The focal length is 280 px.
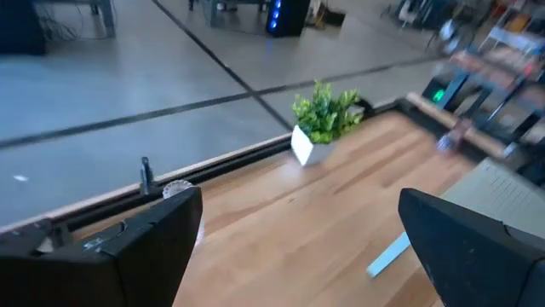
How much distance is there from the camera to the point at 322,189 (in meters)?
0.540

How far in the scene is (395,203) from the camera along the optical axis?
56.1 cm

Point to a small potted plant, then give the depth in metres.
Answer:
[324,120], 0.494 metres

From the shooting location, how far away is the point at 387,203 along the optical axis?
55.5 centimetres

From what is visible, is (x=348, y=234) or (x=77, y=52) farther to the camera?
(x=77, y=52)

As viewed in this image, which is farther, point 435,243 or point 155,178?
point 155,178

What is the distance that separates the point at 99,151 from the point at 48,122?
0.381m

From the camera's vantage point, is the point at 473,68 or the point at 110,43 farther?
the point at 110,43

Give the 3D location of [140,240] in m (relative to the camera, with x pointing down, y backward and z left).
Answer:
(0.021, -0.067, 0.033)

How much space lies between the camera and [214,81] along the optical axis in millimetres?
2359

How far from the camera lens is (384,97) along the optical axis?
2792mm

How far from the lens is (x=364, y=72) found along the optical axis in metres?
3.190

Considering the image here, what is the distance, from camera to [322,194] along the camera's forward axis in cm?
53.0

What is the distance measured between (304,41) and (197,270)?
364.8 cm

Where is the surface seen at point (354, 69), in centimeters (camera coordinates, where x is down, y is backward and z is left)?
(-101.4, -322.9, -94.3)

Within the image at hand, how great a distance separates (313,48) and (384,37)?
1501 millimetres

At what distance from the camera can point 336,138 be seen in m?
0.529

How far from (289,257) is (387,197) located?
0.884 ft
